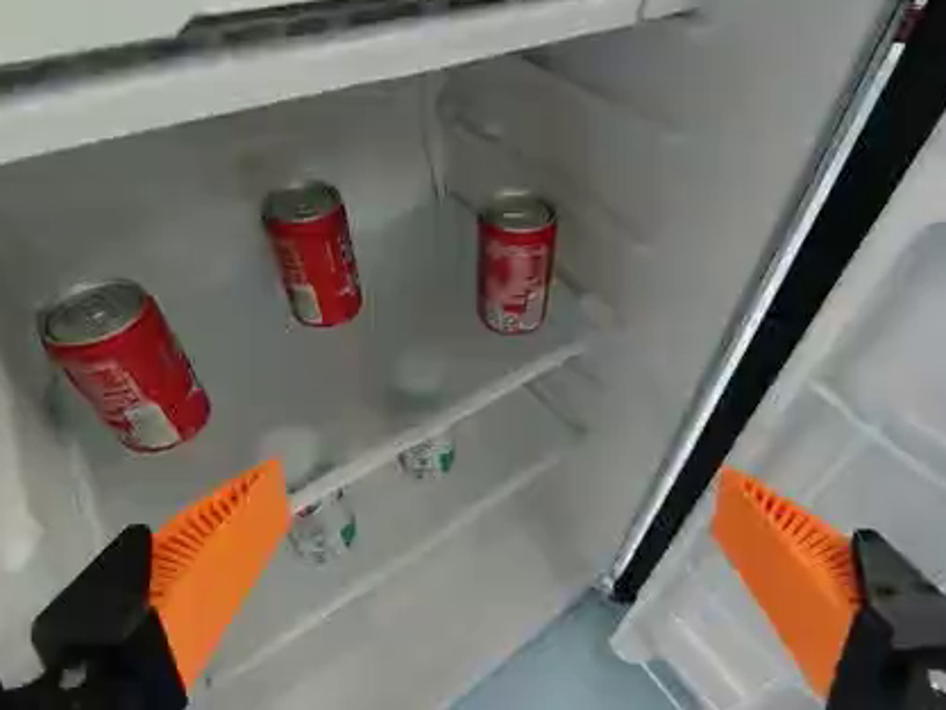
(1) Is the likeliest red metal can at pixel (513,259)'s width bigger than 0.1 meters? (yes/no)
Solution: No.
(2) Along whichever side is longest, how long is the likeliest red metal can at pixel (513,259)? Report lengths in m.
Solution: 0.11
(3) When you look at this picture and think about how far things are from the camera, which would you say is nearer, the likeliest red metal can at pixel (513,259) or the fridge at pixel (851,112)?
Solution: fridge
